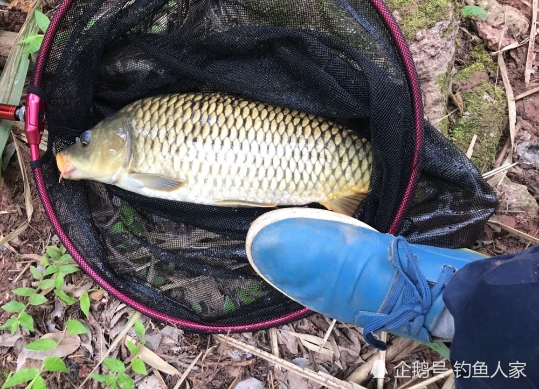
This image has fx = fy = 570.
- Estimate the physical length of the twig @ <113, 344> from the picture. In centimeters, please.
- 11.7 centimeters
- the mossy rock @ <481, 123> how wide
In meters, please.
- 0.059 meters
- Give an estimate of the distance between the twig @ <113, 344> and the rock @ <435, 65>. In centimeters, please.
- 50.7 centimeters
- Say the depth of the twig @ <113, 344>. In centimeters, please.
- 67.9 centimeters
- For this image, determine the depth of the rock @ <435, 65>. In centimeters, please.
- 67.5 centimeters
